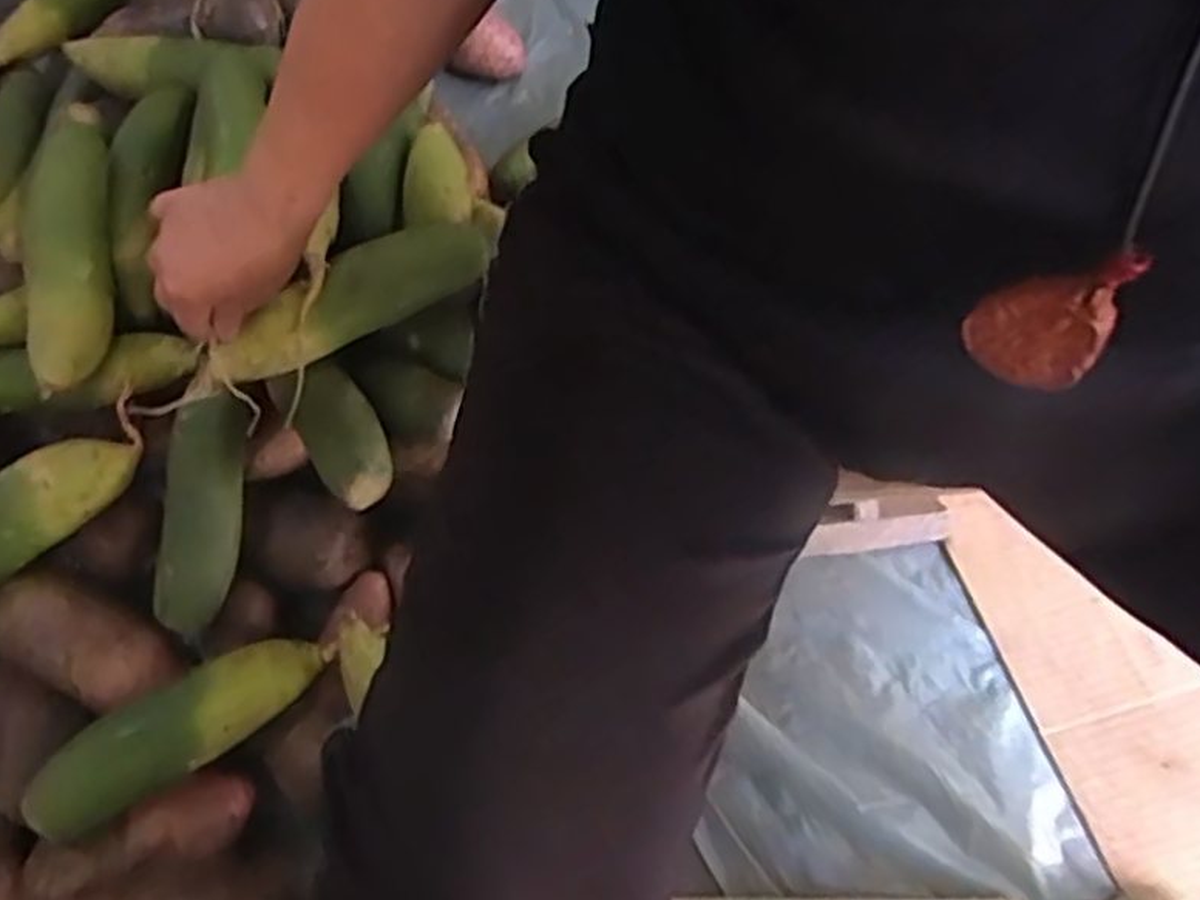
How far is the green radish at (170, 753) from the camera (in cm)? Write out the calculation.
Endpoints: (23, 818), (318, 645)
Physical size ≈ 21.5 cm
Size in the image = √((318 − 23)² + (818 − 645)²) = 342 px
Focal length ≈ 920 px
Distance = focal length × physical size / size in the image = 920 × 21.5 / 342 = 57.8 cm
